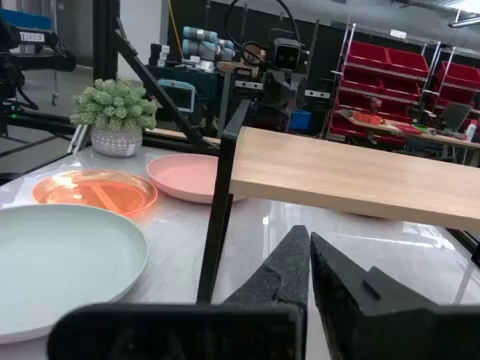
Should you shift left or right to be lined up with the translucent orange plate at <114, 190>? Left.
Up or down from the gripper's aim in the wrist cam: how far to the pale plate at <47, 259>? 133 millimeters down.
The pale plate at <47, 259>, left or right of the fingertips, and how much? 239 millimeters to the left.
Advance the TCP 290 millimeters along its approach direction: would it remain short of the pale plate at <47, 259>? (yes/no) No.
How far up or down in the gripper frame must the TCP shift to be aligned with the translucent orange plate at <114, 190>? 125 millimeters down.
